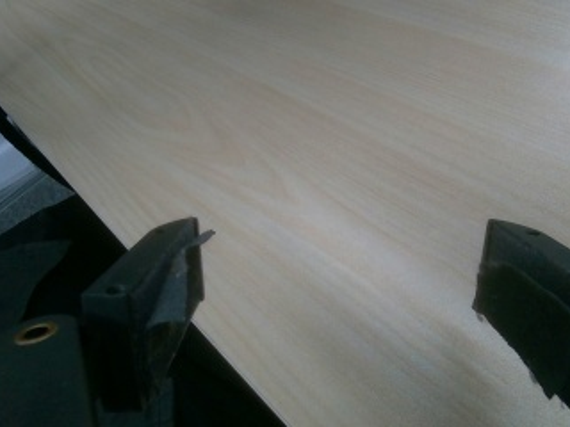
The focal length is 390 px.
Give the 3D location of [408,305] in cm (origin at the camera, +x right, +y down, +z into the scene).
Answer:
(4.3, 3.2, 13.2)

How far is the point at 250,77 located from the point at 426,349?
0.560 feet

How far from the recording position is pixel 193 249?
0.094 m

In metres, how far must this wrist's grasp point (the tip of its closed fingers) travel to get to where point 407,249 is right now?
0.044

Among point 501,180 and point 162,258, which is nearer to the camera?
point 162,258

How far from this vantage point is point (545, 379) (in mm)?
73

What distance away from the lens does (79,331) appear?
0.210ft

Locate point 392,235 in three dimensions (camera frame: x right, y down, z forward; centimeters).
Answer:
(4.2, 0.9, 14.7)

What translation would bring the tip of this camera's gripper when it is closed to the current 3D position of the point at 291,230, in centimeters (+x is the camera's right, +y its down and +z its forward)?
(-1.2, 0.0, 4.8)

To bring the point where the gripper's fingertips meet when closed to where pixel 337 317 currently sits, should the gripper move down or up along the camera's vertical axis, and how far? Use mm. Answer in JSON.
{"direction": "down", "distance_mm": 30}

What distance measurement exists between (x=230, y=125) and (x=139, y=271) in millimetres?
143

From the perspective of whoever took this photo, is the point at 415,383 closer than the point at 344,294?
Yes

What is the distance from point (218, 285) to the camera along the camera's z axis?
15.3 centimetres

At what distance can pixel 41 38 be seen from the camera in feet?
1.025

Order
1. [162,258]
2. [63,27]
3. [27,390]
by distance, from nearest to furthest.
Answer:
[27,390] < [162,258] < [63,27]

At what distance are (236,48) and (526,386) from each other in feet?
0.743

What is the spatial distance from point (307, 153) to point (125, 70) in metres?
0.153

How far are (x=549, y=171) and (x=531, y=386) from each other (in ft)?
0.271

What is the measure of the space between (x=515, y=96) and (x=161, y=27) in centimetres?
23.5

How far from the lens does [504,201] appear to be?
14.3 centimetres

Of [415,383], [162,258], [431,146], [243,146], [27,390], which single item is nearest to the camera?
[27,390]

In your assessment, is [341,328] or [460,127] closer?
[341,328]

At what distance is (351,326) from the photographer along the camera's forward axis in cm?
13.2

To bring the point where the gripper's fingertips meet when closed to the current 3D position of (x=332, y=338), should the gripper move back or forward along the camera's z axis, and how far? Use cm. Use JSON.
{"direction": "forward", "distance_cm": 2.0}

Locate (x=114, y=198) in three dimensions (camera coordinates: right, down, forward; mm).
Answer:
(-83, -7, 194)

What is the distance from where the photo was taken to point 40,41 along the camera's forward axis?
12.18 inches

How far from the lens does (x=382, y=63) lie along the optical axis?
20.4 cm
